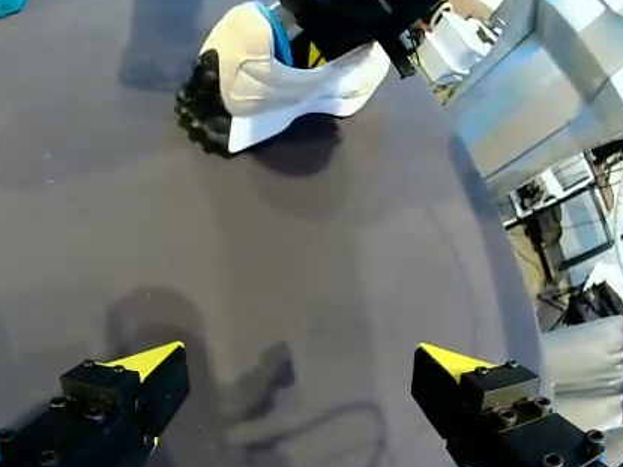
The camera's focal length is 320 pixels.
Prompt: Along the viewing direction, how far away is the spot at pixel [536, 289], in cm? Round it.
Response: 179 cm

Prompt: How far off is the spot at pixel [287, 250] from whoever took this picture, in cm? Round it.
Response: 26 cm

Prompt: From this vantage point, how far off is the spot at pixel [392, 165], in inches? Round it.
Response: 14 in

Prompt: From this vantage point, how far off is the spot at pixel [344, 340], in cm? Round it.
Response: 25 cm

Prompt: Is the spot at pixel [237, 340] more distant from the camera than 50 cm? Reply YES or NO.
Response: NO

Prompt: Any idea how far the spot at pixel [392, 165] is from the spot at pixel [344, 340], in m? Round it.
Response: 0.21 m

